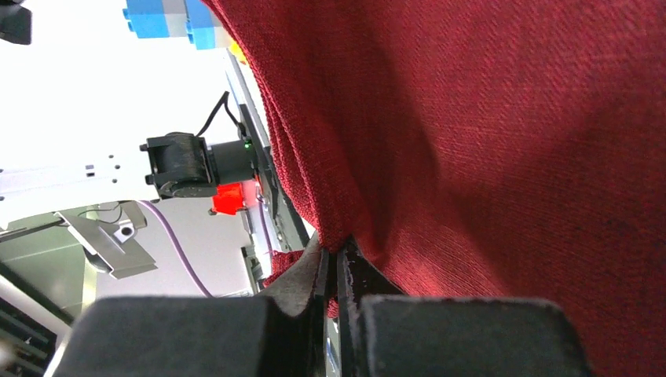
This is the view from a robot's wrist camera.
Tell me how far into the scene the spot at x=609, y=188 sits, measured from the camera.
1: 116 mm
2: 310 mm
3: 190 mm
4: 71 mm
4
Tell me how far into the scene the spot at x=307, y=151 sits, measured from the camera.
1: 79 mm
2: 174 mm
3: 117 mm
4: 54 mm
3
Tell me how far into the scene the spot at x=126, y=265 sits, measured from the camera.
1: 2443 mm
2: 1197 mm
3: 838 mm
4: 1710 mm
3
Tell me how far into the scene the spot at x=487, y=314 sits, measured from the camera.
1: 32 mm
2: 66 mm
1
